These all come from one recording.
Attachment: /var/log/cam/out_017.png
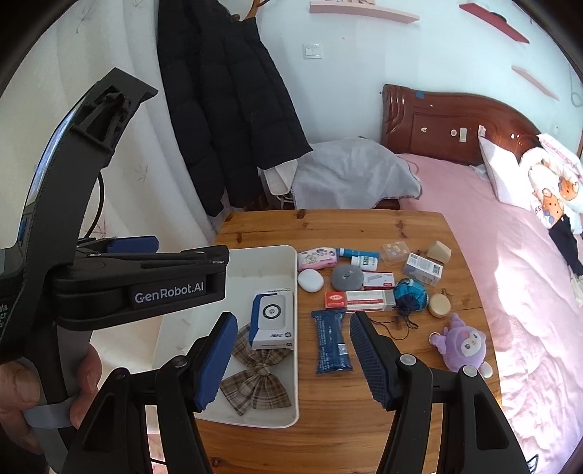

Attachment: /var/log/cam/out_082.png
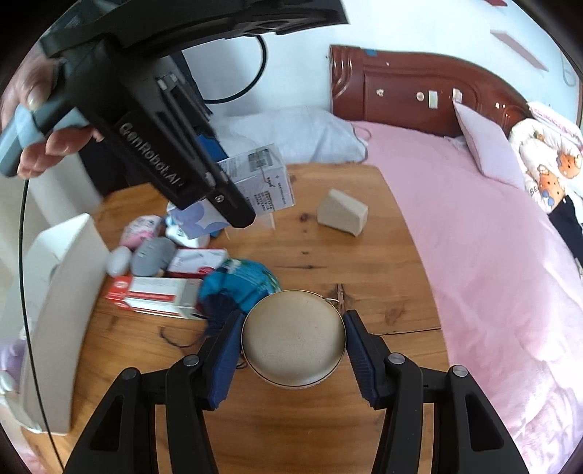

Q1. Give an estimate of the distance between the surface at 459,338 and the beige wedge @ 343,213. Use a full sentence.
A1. The beige wedge @ 343,213 lies at a distance from the surface at 459,338 of about 29.1 cm.

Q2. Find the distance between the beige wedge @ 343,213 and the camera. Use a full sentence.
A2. The range from the camera to the beige wedge @ 343,213 is 25.1 cm.

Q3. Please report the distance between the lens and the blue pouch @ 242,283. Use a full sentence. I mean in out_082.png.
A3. The range from the camera to the blue pouch @ 242,283 is 19.1 cm.

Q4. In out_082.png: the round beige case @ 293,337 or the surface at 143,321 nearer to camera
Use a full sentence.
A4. Of the round beige case @ 293,337 and the surface at 143,321, the one in front from the camera's view is the round beige case @ 293,337.

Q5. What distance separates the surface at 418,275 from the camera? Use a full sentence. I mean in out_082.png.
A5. Seen from the camera, the surface at 418,275 lies at a depth of 22.7 cm.

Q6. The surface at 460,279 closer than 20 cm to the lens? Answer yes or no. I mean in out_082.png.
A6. no

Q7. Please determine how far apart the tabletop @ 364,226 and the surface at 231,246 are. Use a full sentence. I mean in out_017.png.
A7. Taking depth into account, the tabletop @ 364,226 and the surface at 231,246 are 35.4 cm apart.

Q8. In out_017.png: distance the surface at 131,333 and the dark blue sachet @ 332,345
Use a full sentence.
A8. The Euclidean distance from the surface at 131,333 to the dark blue sachet @ 332,345 measures 38.8 cm.

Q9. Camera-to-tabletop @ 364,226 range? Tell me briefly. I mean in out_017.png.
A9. The tabletop @ 364,226 is at a depth of 57.2 cm.

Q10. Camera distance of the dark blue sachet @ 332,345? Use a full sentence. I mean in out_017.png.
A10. The distance between the lens and the dark blue sachet @ 332,345 is 35.7 cm.

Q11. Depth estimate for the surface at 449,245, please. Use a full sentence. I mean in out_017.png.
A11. From the lens, the surface at 449,245 is about 50.1 cm away.

